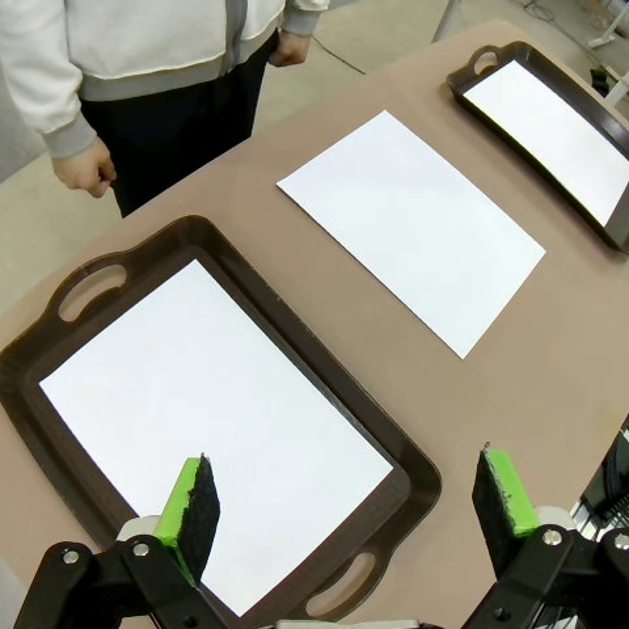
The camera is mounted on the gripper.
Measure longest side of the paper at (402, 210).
29.5 cm
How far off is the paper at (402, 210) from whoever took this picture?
56.6 cm
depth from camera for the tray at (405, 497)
44.2 cm
